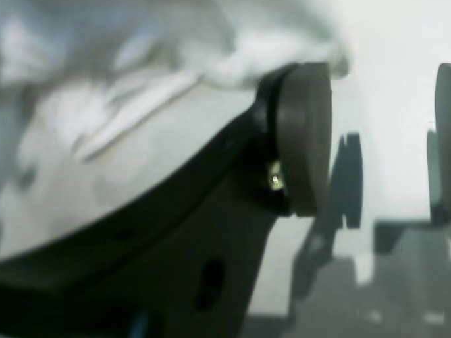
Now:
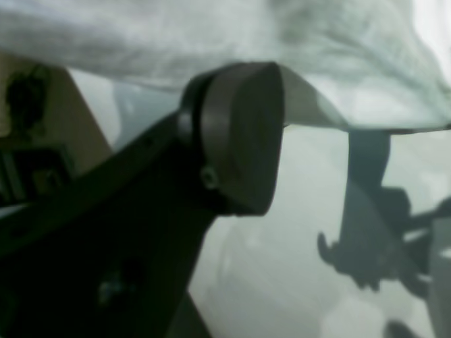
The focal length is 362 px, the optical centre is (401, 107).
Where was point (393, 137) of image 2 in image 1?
hidden
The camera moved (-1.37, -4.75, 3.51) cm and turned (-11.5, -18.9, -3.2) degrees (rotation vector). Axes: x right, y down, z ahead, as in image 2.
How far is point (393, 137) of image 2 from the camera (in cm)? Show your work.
Same point in image 1: hidden, so can't triangulate
Depth ≈ 17.2 cm
